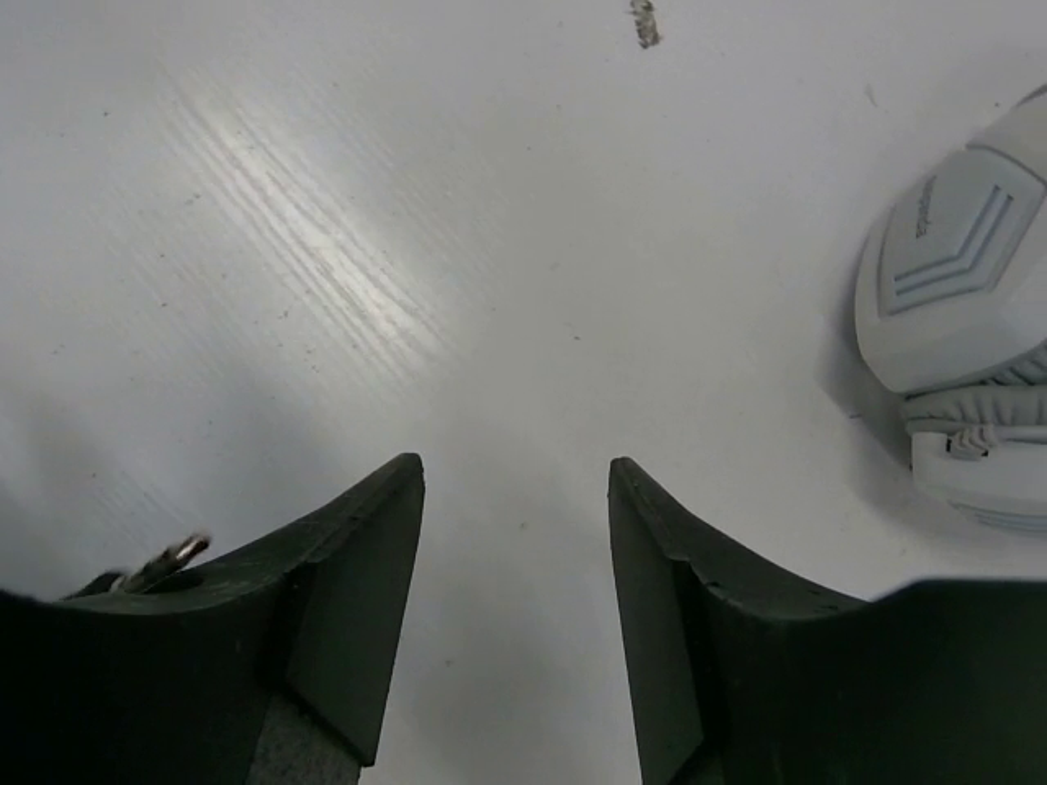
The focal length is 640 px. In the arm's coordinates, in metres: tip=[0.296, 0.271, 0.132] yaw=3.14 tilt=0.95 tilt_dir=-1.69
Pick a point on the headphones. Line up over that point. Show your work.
Headphones: pixel (951, 295)
Going straight down, the gripper lands at: (481, 453)
Error right in the image ≈ 0.160 m
Error up in the image ≈ 0.057 m
Image right, in the arm's axes = (cos(yaw), sin(yaw)) = (cos(3.14), sin(3.14)) = (-1.000, 0.002)
Image up, in the arm's axes = (-sin(yaw), cos(yaw)) = (-0.002, -1.000)
Move = error right × image right + error up × image up = 0.160 × (-1.000, 0.002) + 0.057 × (-0.002, -1.000) = (-0.160, -0.057) m
New position = tip + move = (0.296, 0.271) + (-0.160, -0.057) = (0.136, 0.214) m
Length of the move = √((-0.160)² + (-0.057)²) = 0.170 m
Already lined up (within 0.02 m)? 0.170 ≥ 0.02, so no
